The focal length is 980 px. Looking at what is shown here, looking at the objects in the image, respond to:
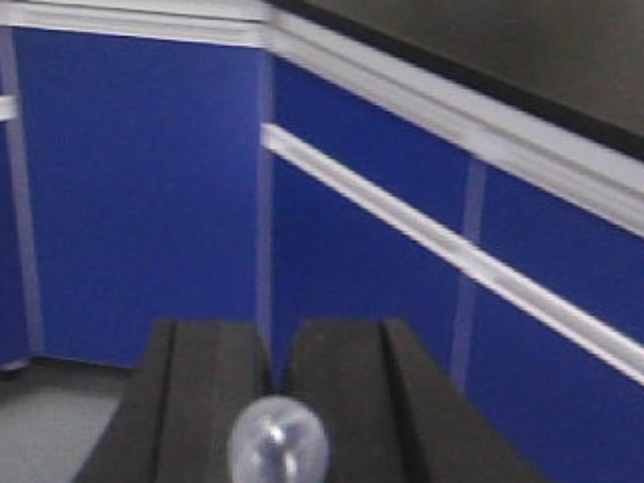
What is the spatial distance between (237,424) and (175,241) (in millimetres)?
1370

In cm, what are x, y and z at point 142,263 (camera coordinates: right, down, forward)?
(-27.0, 3.3, 147.8)

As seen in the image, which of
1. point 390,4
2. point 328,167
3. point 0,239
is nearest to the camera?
point 390,4

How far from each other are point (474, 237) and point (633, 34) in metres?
0.280

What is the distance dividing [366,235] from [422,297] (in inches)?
4.33

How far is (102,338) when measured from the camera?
5.120 ft

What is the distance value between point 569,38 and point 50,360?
1054mm

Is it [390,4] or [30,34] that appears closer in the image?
[390,4]

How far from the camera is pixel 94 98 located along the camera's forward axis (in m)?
1.351

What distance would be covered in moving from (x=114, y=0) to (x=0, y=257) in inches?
17.69

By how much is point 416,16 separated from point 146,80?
412 mm

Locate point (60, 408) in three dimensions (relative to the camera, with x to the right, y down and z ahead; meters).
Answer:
(-0.416, 0.264, 1.592)

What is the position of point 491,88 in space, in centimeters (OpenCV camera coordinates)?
(16.6, -15.0, 95.8)

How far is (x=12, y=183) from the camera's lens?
1.433m

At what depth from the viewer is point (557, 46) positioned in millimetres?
1030

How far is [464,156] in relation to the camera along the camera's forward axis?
1.044 metres

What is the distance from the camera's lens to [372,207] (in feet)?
3.920

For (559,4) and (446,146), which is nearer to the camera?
(446,146)

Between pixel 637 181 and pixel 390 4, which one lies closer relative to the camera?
pixel 637 181

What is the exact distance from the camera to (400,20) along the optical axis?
1097 mm

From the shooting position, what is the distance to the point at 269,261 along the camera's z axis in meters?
1.439

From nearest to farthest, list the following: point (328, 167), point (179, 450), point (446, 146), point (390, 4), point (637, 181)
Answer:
point (179, 450)
point (637, 181)
point (446, 146)
point (390, 4)
point (328, 167)

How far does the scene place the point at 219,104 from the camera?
1.327 m
